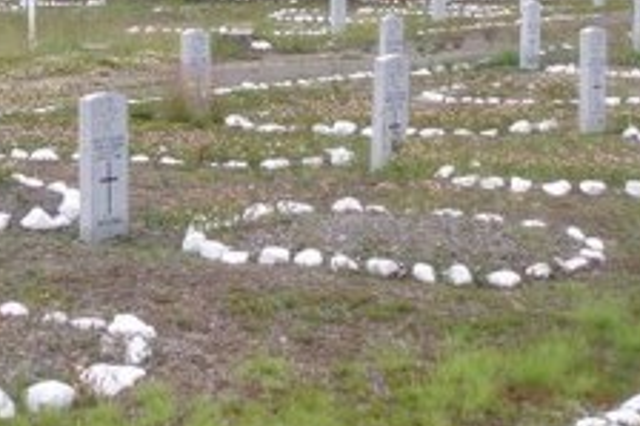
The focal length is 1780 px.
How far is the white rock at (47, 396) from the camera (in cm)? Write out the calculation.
Edges: (24, 397), (76, 392)
Physical size: about 23.4 cm
Size in pixels = sqrt((76 - 24)^2 + (397 - 392)^2) = 52 px
Depth = focal length * physical size / size in pixels = 1780 * 23.4 / 52 = 801.0 cm
